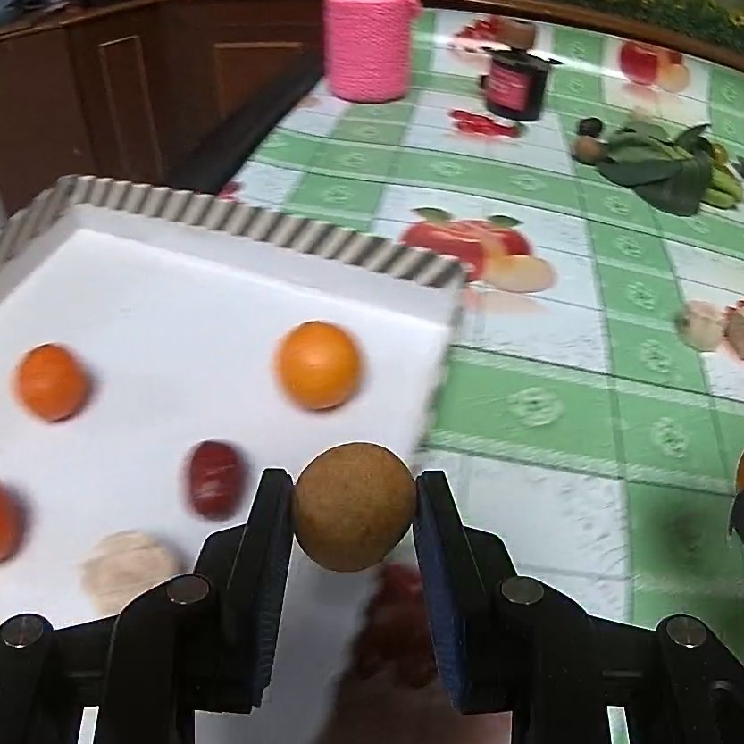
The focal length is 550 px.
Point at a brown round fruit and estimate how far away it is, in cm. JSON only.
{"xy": [355, 501], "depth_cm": 10.7}
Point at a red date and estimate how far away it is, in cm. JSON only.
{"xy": [215, 465], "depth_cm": 17.9}
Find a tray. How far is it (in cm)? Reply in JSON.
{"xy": [176, 296], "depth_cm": 25.9}
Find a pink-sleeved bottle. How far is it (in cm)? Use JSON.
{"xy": [369, 5], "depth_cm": 39.2}
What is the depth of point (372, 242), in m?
0.242
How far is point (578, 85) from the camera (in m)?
0.520
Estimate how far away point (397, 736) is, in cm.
14.2
